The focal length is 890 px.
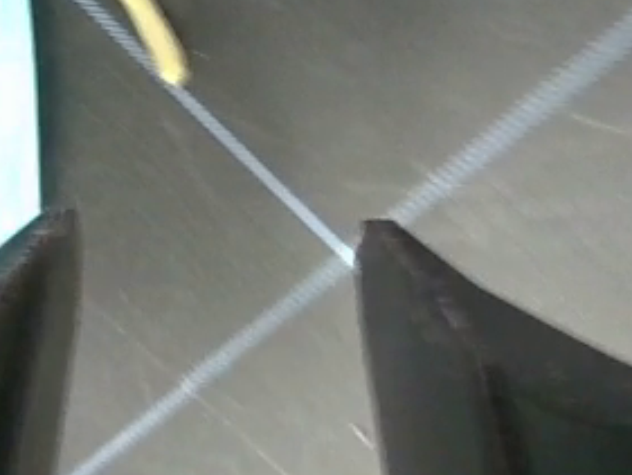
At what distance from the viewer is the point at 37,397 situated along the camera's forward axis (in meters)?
0.12

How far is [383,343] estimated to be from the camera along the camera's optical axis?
0.14 metres

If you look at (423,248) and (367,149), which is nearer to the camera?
(423,248)

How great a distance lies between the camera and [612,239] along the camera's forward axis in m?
0.20

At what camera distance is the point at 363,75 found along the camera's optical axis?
0.19 m

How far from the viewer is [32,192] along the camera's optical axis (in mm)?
196

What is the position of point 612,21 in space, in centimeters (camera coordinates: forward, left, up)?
(17.9, -5.9, 4.3)

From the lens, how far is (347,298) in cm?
21.1

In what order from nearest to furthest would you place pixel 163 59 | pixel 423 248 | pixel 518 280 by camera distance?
pixel 423 248 < pixel 163 59 < pixel 518 280

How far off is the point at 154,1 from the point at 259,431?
11.1 centimetres

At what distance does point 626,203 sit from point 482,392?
124 mm

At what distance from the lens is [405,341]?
120 mm

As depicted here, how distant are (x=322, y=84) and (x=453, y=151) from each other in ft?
0.10

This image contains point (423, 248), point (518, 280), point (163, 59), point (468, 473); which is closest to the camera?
point (468, 473)

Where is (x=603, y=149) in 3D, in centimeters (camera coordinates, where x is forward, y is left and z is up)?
(19.1, -6.1, 1.9)

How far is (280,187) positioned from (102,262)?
0.155ft

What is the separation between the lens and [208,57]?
185 mm

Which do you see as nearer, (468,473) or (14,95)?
(468,473)

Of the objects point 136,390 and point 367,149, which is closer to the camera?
point 367,149

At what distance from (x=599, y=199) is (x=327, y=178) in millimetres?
59

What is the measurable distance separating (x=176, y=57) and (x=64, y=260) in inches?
2.34

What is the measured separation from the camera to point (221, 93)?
0.619 ft

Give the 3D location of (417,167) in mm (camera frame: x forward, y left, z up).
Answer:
(195, -22, 15)
